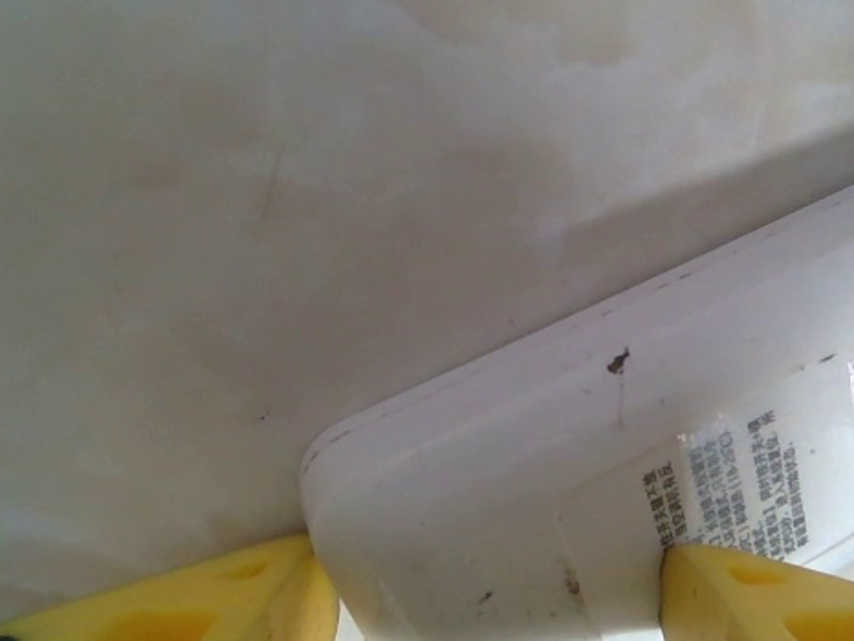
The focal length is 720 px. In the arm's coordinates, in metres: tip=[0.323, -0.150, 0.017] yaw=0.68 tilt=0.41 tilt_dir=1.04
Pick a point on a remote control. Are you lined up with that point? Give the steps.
Remote control: pixel (689, 391)
Spot straight below the gripper: (499, 567)
Gap right in the image ≈ 0.019 m
Gap up in the image ≈ 0.027 m
Image right, in the arm's axes = (cos(yaw), sin(yaw)) = (cos(0.68), sin(0.68)) = (0.778, 0.629)
Image up, in the arm's axes = (-sin(yaw), cos(yaw)) = (-0.629, 0.778)
Move = gap right × image right + gap up × image up = 0.019 × (0.778, 0.629) + 0.027 × (-0.629, 0.778) = (-0.002, 0.033) m
Goal = tip + move = (0.323, -0.150) + (-0.002, 0.033) = (0.321, -0.117) m
Length of the move = √((-0.002)² + 0.033²) = 0.033 m
Lined up (within 0.02 m)? 0.033 ≥ 0.02, so no
